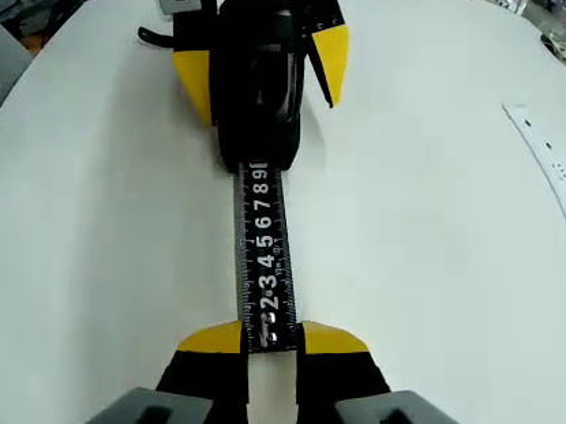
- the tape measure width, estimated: 1 in
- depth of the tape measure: 5 in
